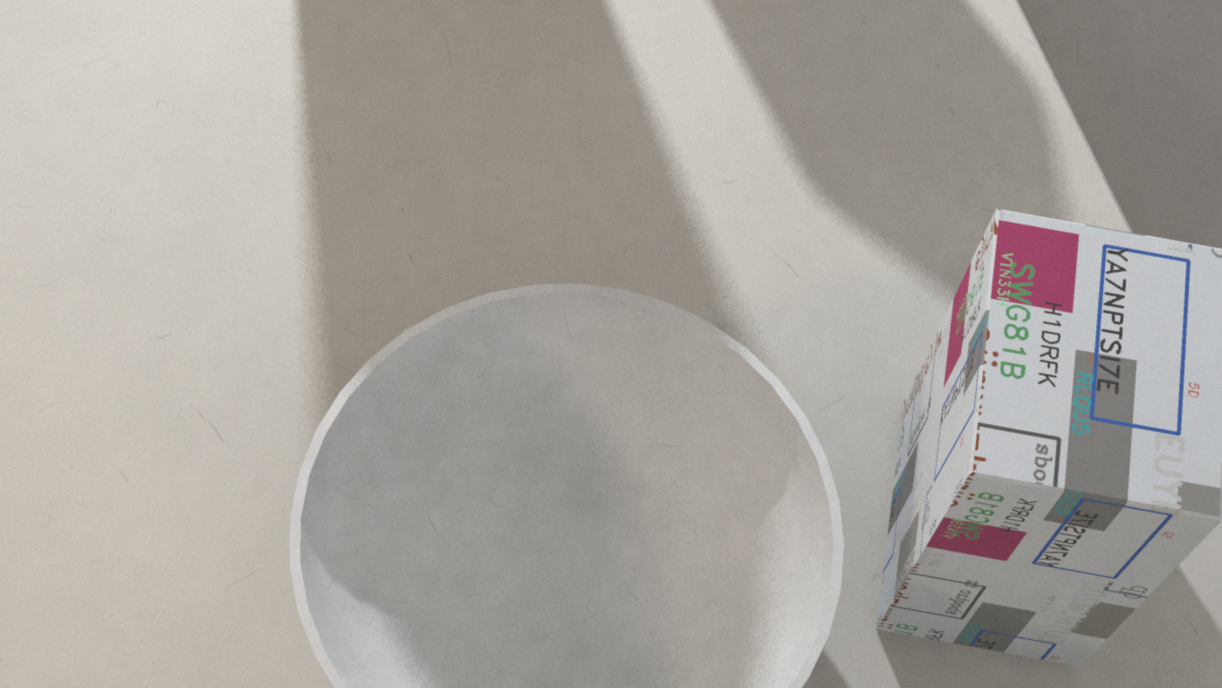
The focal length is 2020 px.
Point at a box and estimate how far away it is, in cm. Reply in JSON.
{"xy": [1057, 440], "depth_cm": 51.5}
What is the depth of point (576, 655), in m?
0.62
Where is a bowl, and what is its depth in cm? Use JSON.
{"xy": [566, 505], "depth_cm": 63.9}
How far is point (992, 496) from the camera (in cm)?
52.0
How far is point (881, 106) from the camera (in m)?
0.71
